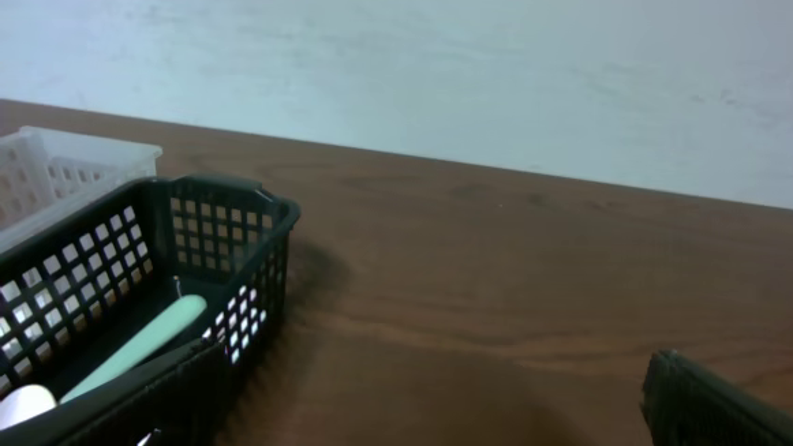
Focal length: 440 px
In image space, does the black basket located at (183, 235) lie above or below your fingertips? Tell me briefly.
The black basket located at (183, 235) appears above the fingertips in the frame.
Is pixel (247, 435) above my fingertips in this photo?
No.
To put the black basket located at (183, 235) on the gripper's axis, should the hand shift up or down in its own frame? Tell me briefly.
Shift down.
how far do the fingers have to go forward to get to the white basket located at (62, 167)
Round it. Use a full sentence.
In the gripper's forward direction, the gap from the tips to the white basket located at (62, 167) measures 27 cm.
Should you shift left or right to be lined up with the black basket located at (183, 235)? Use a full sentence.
The black basket located at (183, 235) lies to the gripper's left.
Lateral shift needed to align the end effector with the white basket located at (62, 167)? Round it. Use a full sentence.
Lining my fingers up with the white basket located at (62, 167) takes a sideways move of 30 cm left.
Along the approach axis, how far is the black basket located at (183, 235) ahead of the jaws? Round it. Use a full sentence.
Ignoring sideways offset, the black basket located at (183, 235) is ahead of the fingertips along the gripper's pointing direction by 23 cm.
